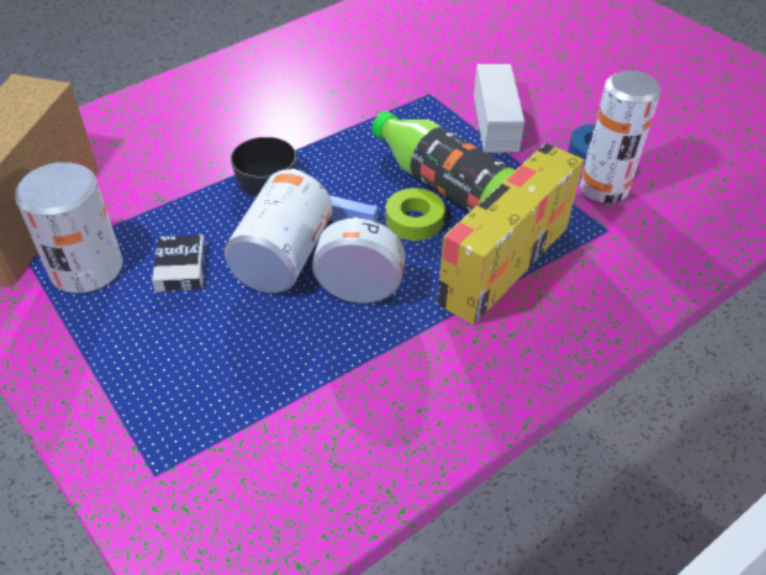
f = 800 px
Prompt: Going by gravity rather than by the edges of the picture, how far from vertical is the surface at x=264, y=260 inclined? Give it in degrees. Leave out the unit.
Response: 0

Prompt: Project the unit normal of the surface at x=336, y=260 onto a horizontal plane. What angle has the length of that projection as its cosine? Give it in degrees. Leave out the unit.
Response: 0

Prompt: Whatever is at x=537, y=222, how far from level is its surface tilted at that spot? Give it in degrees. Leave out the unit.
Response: 90

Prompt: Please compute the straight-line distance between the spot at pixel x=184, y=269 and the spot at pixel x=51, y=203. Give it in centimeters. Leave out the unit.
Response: 13.8

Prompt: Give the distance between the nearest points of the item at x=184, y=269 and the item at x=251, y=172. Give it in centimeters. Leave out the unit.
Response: 8.8

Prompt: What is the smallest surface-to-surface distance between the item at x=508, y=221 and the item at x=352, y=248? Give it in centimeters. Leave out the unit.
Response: 3.5

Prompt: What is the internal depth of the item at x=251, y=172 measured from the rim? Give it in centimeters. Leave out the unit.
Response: 2.9

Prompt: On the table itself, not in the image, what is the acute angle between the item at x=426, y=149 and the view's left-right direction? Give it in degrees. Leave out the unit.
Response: 46

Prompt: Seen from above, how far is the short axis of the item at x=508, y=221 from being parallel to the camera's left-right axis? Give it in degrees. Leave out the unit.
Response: 37

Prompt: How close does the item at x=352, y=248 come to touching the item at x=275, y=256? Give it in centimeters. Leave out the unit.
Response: 1.0

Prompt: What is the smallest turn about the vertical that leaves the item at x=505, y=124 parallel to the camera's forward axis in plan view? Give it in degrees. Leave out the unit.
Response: 3

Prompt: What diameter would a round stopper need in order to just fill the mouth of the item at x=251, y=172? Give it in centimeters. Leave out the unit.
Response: 7.1

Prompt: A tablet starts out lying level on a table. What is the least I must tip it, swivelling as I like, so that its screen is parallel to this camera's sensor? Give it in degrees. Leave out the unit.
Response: 44

